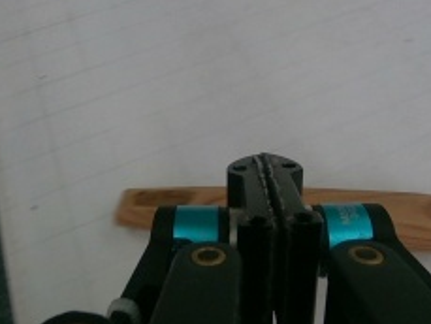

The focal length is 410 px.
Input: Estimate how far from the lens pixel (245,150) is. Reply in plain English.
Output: Depth: 0.166 m.
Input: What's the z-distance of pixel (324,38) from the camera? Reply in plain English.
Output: Roughly 0.196 m.
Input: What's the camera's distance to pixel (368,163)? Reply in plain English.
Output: It's about 0.159 m away.
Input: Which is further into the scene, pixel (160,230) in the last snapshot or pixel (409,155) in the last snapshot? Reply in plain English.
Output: Looks like pixel (409,155) in the last snapshot.
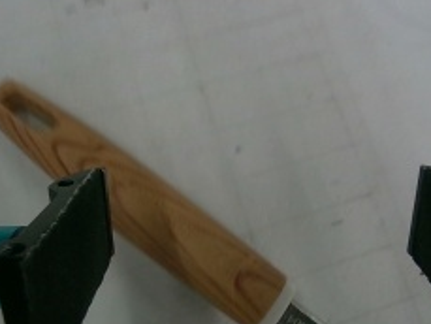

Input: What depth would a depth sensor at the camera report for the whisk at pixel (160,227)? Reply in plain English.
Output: It's about 0.114 m away.
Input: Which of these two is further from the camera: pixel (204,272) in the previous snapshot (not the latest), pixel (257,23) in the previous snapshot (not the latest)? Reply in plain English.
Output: Looks like pixel (257,23) in the previous snapshot (not the latest).
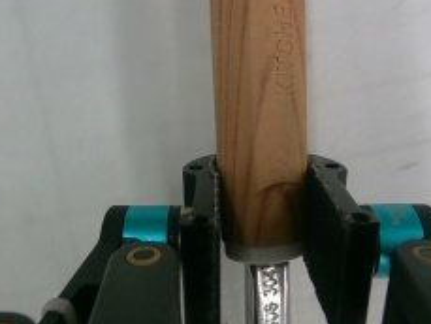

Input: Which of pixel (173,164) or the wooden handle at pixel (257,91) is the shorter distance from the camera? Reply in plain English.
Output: The wooden handle at pixel (257,91) is in front.
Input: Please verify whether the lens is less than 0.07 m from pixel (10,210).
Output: No
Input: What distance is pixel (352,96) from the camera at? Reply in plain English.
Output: It's 0.118 m away.
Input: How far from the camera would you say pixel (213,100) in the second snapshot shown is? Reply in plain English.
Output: Close to 0.152 m.
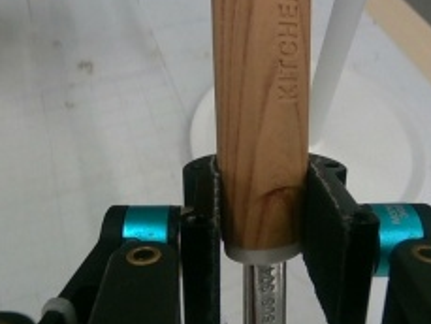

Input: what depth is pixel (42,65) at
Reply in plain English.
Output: It's 0.423 m away.
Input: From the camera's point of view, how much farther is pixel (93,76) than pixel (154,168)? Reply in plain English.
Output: Approximately 0.066 m.
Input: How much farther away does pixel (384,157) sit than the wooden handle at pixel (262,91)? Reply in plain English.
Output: Pixel (384,157) is 0.259 m farther back.
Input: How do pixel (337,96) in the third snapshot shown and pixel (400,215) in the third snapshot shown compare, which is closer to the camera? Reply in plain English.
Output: Pixel (400,215) in the third snapshot shown is nearer the lens.
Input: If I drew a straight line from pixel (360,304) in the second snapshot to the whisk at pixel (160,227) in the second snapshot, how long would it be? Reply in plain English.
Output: Around 0.075 m, point to point.
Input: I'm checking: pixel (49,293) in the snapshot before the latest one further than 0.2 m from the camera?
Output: No
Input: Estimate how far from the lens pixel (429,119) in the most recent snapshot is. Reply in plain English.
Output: About 0.393 m from the camera.
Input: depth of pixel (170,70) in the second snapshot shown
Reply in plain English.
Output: Roughly 0.154 m.
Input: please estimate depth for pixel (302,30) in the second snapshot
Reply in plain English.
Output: Around 0.161 m.
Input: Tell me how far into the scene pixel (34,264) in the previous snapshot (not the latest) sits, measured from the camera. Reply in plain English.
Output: Roughly 0.114 m.
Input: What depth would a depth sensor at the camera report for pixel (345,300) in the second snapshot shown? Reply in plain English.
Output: Around 0.137 m.
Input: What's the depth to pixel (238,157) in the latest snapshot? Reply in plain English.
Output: I'd say 0.093 m.
